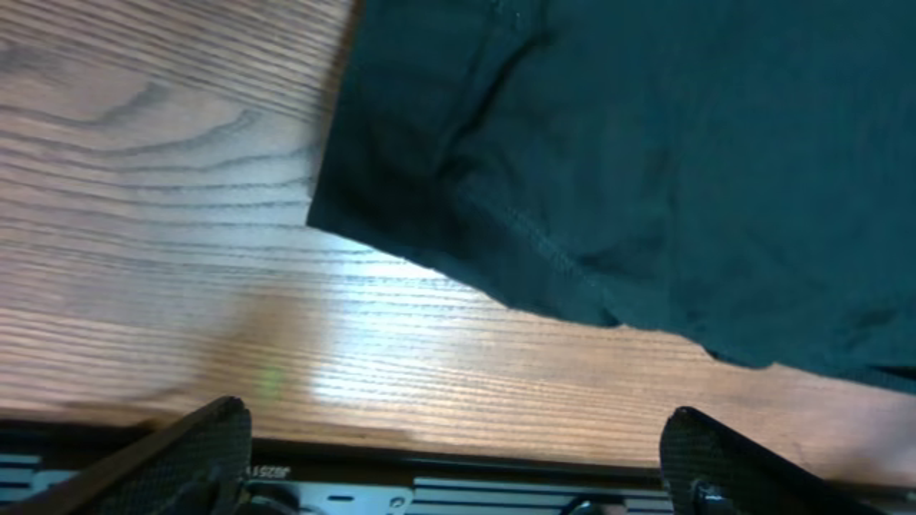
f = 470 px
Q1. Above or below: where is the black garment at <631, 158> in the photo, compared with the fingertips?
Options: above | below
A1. above

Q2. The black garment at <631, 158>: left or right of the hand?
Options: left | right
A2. right

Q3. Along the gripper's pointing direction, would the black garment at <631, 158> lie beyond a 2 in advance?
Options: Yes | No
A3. Yes

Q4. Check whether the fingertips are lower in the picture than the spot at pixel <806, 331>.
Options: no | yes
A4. yes

